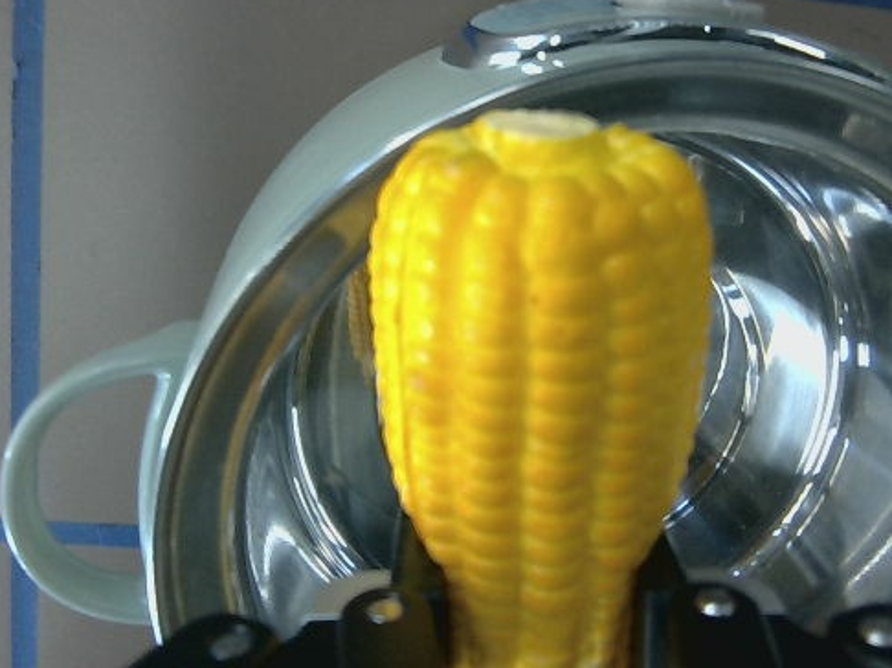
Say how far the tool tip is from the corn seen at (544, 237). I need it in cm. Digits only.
8.0
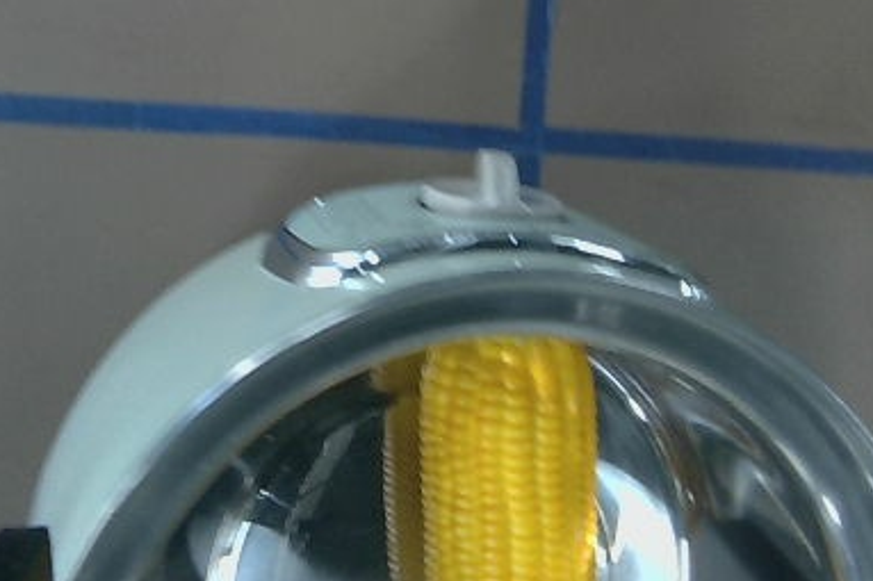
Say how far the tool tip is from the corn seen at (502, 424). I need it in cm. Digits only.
14.2
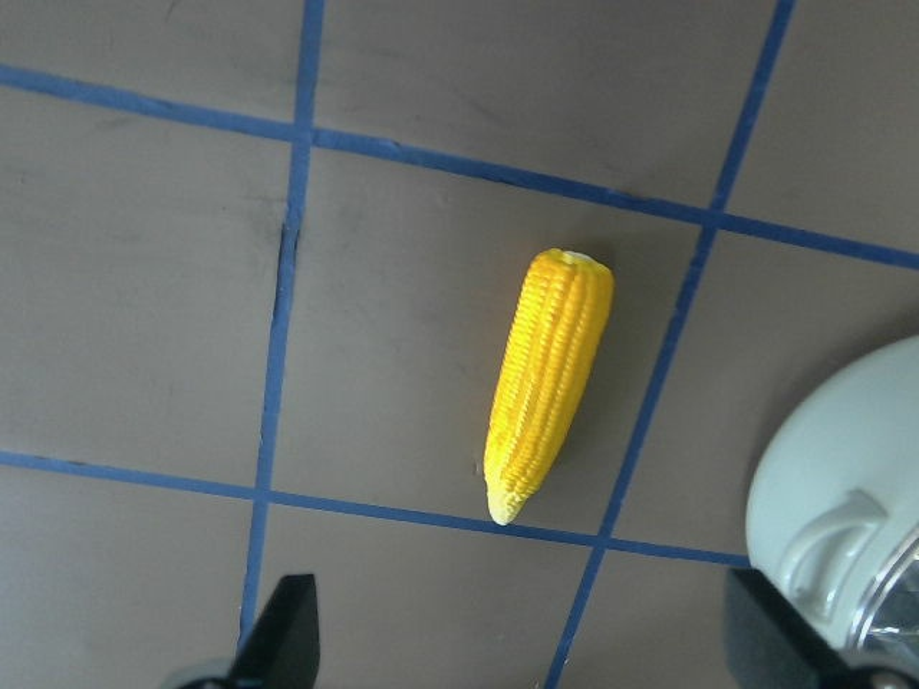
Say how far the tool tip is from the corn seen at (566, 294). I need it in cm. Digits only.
22.6
